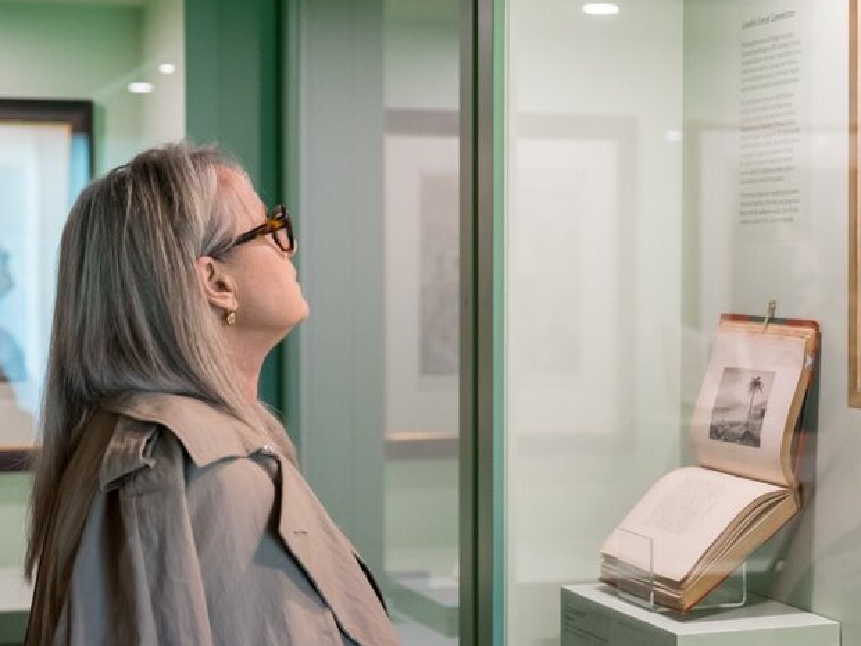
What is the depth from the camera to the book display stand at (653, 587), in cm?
239.3
